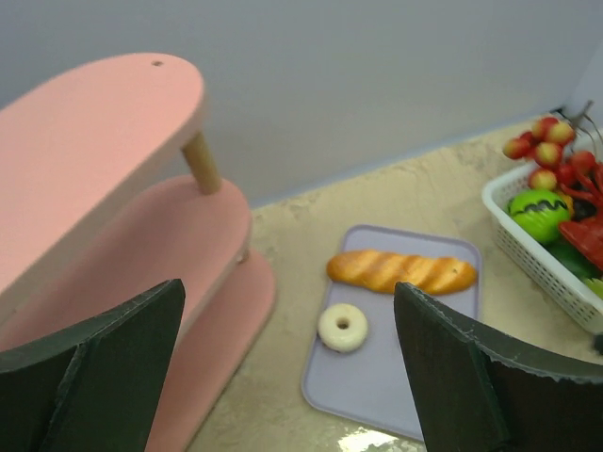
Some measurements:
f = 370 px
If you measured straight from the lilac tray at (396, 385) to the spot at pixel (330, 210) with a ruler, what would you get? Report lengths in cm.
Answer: The distance is about 32.1 cm.
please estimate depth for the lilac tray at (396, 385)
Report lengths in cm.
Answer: Looks like 48.2 cm.
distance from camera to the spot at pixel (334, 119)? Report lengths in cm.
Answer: It's about 62.4 cm away.
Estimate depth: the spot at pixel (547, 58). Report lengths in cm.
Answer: 68.1 cm.
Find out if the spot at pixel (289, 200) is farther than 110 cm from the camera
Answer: no
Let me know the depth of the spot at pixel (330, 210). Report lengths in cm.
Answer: The camera is 68.0 cm from the spot at pixel (330, 210).
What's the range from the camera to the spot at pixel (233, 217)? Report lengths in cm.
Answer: It's about 43.8 cm away.
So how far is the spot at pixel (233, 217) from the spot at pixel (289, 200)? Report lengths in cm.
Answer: It comes to 27.8 cm.
